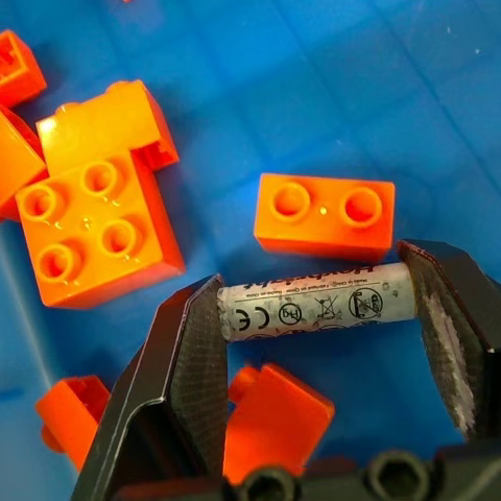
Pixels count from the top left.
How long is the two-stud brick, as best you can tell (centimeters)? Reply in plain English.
A ruler laid along the two-stud brick would read about 3.2cm.
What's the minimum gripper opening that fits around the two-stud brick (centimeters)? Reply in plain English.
The physical width of the two-stud brick comes out to 1.9cm.
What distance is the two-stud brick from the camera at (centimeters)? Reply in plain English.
The two-stud brick lies at roughly 9.5cm from the camera.
